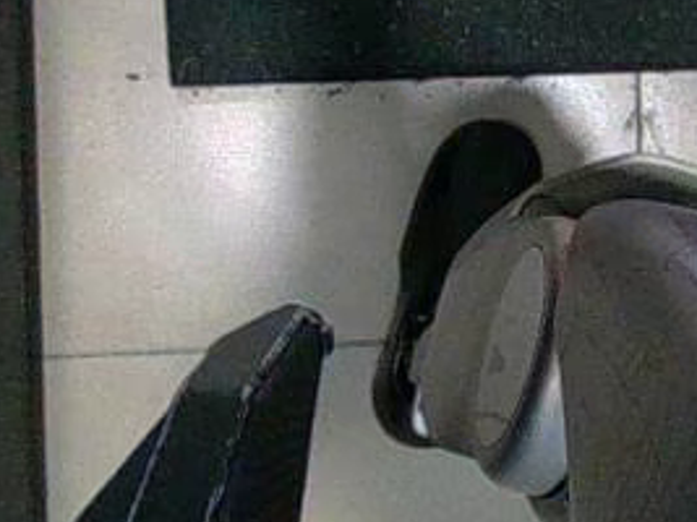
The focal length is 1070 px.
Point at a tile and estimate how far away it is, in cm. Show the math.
Pixel: (215, 207)
Edge pixels: (37, 103), (632, 90)
Span in pixels = √((632 − 37)² + (103 − 90)²) = 595 px
Real span ≈ 34.2 cm
Depth = focal length × real span / span in pixels = 1070 × 34.2 / 595 = 61.5 cm
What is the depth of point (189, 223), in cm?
62.3
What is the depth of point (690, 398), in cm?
16.7
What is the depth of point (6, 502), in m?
0.58
